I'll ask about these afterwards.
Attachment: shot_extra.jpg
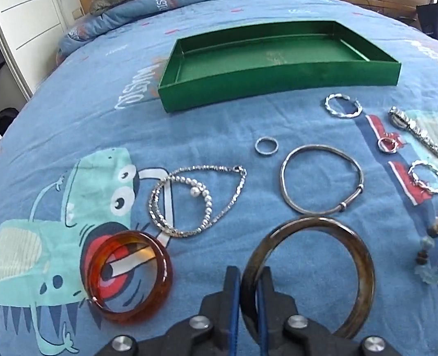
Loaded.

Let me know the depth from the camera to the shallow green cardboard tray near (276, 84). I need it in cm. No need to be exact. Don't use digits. Twenty-seven centimetres.
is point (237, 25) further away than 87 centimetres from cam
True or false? False.
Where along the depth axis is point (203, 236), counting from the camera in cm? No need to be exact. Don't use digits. Eighteen centimetres.
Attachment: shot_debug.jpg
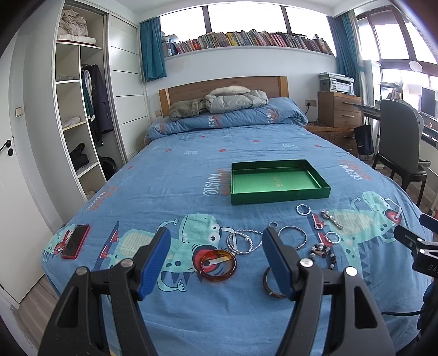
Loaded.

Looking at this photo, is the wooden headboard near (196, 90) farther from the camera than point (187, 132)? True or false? True.
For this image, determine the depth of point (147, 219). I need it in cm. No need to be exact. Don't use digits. Forty-six centimetres.
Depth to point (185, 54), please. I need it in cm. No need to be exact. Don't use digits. One hundred fifty-nine centimetres.
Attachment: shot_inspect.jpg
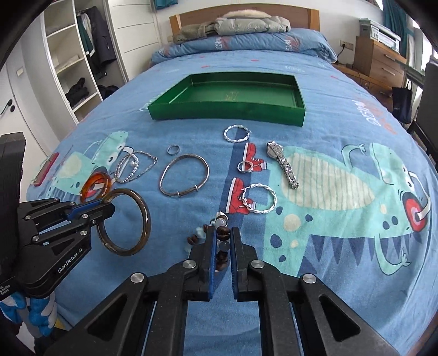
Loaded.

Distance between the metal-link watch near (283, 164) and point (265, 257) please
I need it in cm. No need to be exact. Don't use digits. Twelve centimetres.
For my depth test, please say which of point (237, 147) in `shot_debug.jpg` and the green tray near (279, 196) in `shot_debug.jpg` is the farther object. Point (237, 147) in `shot_debug.jpg`.
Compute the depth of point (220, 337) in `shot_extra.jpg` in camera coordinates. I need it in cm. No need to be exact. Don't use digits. Seven centimetres.
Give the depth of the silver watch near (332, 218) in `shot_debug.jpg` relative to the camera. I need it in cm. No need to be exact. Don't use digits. Thirty-five centimetres.
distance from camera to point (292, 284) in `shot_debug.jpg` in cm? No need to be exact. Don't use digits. Six centimetres.
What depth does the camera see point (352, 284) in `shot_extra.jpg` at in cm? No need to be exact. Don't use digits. Thirteen centimetres.
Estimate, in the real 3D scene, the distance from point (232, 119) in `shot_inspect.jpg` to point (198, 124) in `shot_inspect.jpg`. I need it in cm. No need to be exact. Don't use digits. Six centimetres.
